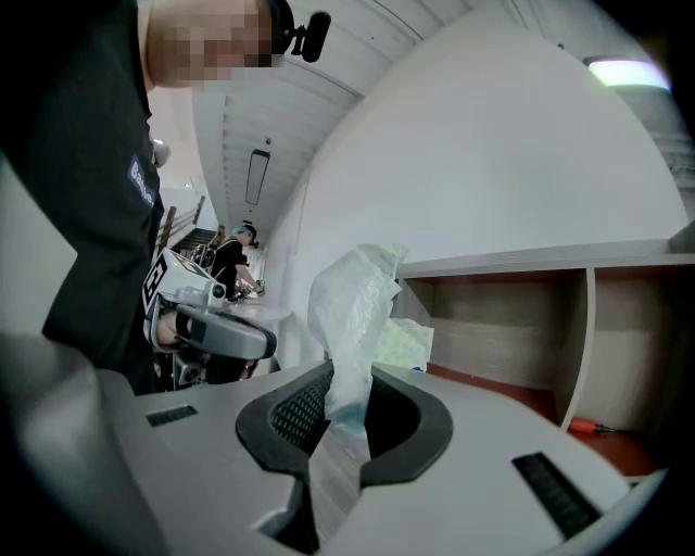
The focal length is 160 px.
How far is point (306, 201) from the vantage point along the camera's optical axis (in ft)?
5.029

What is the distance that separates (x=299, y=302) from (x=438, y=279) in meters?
1.097

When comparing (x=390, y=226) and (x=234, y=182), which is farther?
(x=234, y=182)

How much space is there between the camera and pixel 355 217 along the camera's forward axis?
2.458ft

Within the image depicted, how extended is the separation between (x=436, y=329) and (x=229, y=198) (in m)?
3.636

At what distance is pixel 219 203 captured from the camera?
249.9 cm

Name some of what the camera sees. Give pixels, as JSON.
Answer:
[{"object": "wrapper", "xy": [350, 310]}]

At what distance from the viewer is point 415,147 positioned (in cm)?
48.6

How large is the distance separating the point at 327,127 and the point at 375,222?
1.571 metres

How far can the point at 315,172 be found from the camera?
149.4cm

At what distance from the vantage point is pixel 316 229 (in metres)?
1.156

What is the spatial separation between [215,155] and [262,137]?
71.7 centimetres

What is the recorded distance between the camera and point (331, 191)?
1.039 m

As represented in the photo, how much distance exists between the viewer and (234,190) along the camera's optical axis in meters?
2.323

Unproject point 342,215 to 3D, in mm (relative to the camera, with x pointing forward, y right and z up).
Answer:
(856, -29, 334)

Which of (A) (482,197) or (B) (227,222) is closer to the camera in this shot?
(A) (482,197)

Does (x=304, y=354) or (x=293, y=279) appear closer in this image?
(x=304, y=354)

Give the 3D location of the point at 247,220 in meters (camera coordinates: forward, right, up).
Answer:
(3.434, -2.399, 1.337)
